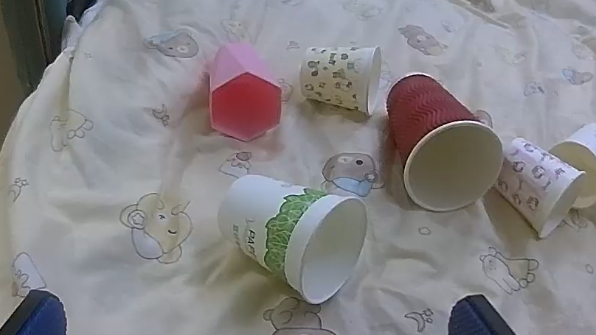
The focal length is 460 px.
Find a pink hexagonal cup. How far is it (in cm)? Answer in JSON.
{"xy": [243, 85], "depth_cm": 37.9}
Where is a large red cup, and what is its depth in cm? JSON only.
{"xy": [451, 154], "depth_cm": 33.5}
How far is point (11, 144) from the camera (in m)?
0.317
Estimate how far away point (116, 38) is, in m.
0.447
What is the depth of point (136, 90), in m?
0.392
